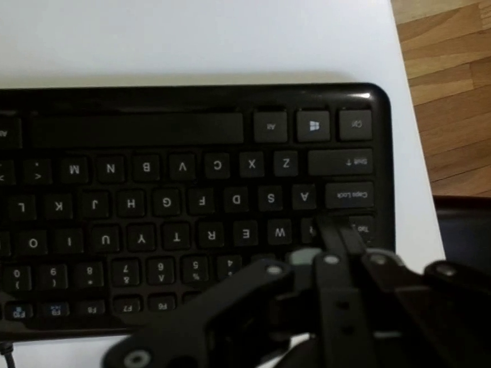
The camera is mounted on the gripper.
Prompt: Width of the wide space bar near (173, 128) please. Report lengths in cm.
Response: That'd be about 1.7 cm.

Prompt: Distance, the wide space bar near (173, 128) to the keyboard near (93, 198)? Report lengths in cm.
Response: I'd say 5.7 cm.

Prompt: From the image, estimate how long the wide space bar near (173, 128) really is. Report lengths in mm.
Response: Probably 111 mm.

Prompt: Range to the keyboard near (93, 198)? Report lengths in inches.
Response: Looks like 8.6 in.

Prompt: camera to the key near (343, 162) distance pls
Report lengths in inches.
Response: The depth is 8.9 in.

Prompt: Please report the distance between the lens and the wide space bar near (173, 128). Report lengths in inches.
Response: Close to 8.7 in.

